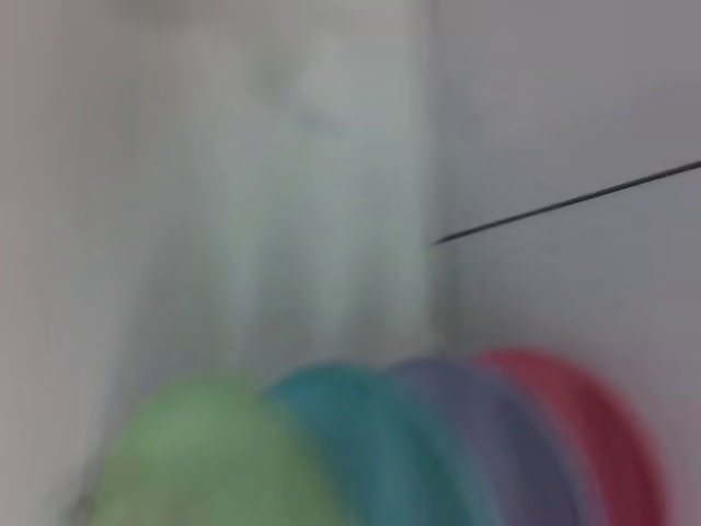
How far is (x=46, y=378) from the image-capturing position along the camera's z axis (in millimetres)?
335

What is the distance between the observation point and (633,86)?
17.42 inches

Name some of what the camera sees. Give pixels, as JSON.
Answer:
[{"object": "plate", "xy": [208, 460]}]

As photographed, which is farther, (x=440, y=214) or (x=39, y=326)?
(x=440, y=214)

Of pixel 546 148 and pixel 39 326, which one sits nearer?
pixel 39 326

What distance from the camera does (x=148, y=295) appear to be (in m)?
0.380

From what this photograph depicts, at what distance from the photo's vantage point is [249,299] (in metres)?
0.426

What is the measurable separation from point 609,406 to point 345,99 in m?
0.292

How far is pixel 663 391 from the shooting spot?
0.428 meters

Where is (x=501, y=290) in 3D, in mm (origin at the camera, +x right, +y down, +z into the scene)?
(113, 21, 523)

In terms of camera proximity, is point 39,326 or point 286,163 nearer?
point 39,326

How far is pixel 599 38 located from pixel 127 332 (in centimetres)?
36.3

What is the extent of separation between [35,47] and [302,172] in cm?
18.5

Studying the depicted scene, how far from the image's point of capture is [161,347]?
0.380 metres

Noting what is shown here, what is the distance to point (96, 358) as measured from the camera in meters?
0.353

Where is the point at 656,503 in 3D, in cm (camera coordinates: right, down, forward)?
(18.0, 14.4, 40.4)

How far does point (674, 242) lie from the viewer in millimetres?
425

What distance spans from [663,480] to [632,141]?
21.8 centimetres
